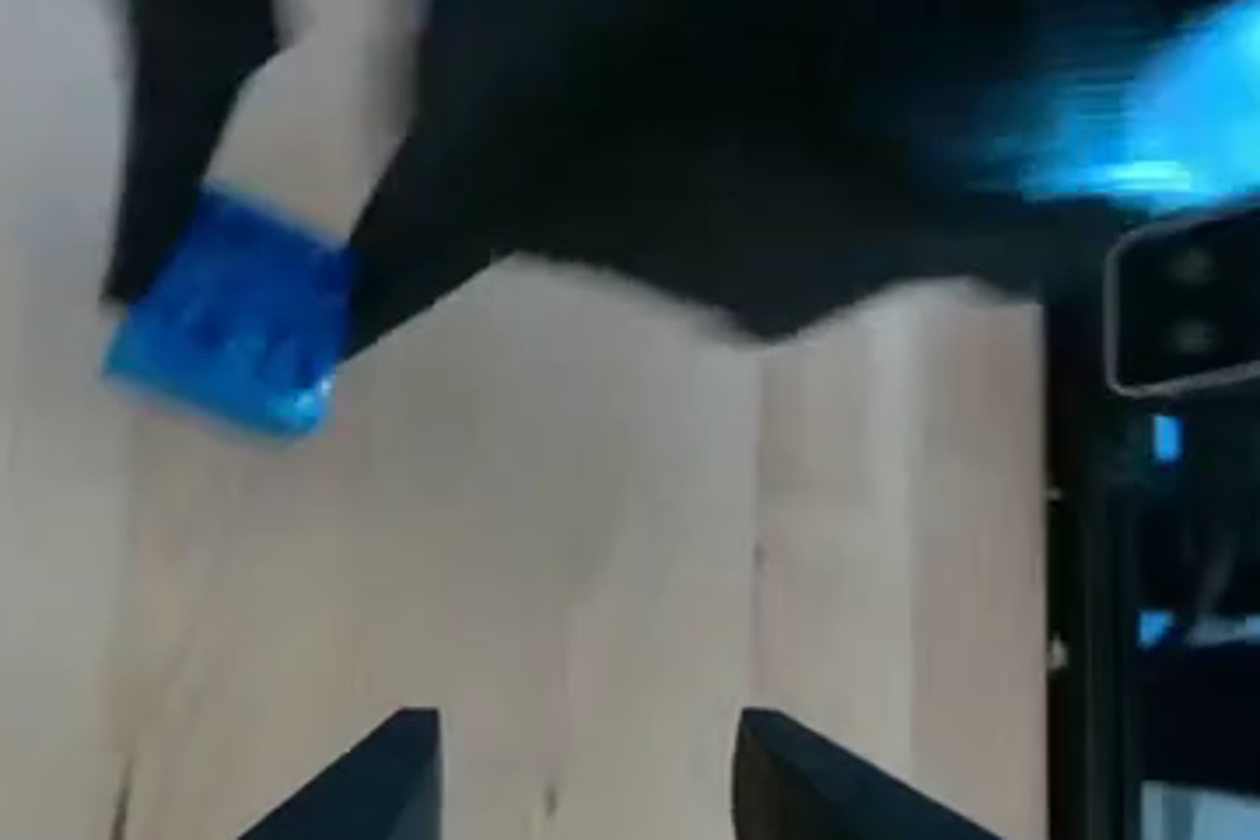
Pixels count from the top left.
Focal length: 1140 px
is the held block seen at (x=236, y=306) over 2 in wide No
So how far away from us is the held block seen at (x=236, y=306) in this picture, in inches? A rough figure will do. Around 7 in.
